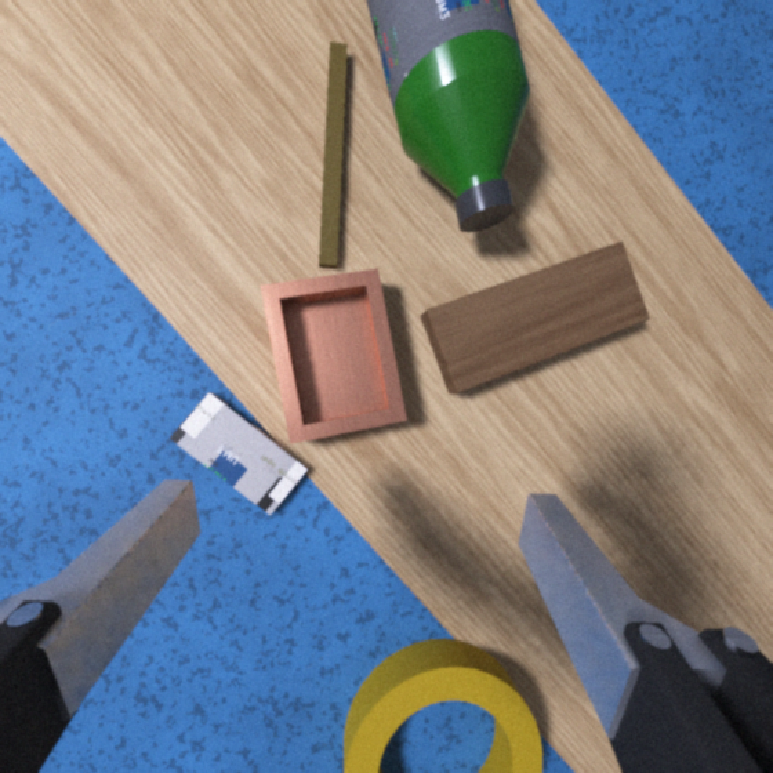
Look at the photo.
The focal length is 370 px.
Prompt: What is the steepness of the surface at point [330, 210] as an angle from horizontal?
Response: 0°.

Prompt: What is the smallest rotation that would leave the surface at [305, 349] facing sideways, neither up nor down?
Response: 90°.

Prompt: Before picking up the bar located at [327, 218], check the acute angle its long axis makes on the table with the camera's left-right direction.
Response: 88°.

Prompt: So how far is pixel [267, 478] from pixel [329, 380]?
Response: 7 centimetres.

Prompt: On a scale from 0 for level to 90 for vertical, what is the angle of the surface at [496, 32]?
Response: 14°.

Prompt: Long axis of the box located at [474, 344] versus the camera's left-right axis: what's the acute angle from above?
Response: 21°.

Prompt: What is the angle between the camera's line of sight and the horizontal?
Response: 83°.

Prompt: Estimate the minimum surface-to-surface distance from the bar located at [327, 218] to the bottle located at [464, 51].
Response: 2 centimetres.

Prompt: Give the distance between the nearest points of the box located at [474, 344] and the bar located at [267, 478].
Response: 10 centimetres.

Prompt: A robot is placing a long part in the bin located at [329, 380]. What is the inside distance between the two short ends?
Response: 7 centimetres.

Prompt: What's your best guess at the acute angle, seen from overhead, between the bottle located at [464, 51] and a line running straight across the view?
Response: 76°.

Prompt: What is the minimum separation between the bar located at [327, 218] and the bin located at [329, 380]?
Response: 1 centimetre.

